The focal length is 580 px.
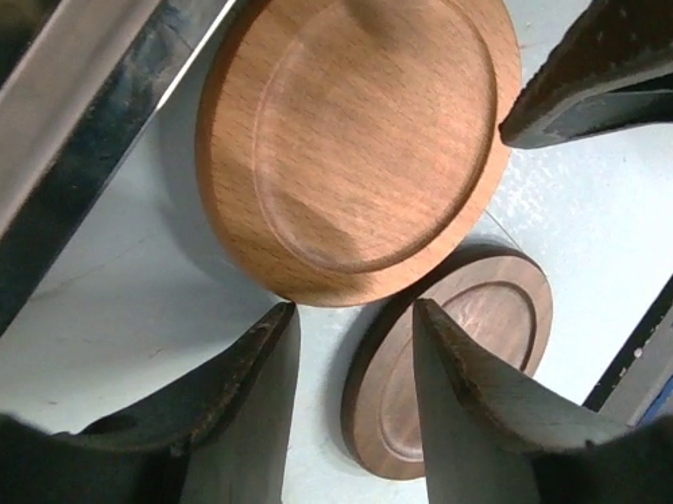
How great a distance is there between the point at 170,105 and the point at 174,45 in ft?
0.057

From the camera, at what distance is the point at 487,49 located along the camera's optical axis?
0.465 ft

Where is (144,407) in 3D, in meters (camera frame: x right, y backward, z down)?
(-0.027, -0.082, 0.022)

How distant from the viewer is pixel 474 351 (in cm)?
10.3

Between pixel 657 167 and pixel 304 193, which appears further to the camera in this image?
pixel 657 167

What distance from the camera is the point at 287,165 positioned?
0.418 feet

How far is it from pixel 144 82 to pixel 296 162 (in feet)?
0.127

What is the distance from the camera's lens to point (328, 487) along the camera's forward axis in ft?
0.638

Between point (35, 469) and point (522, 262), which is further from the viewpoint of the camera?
point (522, 262)

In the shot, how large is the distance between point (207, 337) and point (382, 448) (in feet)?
0.258

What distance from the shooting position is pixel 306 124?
0.126m

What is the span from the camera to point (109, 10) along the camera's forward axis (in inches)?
3.79

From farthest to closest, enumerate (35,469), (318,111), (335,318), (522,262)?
(522,262)
(335,318)
(318,111)
(35,469)

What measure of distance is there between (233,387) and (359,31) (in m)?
0.078

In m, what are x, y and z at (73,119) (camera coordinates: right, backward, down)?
(-0.044, -0.097, -0.022)

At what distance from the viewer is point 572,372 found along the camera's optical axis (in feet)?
0.841

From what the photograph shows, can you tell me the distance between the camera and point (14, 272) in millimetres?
102

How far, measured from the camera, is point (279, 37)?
0.113 meters

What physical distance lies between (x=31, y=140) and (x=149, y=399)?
4.8 cm

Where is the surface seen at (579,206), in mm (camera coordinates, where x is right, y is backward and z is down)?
(87, -205, -16)

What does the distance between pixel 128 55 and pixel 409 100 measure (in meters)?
0.067

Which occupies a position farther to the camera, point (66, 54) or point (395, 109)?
point (395, 109)

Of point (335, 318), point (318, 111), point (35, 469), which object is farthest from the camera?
point (335, 318)
